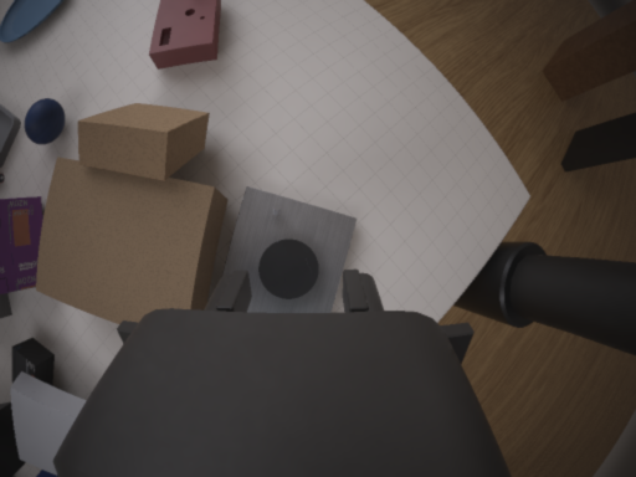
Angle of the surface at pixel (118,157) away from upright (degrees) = 57°
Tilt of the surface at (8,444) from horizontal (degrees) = 90°
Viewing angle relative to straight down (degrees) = 9°
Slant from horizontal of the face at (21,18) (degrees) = 1°
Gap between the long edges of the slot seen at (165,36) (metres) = 0.01m
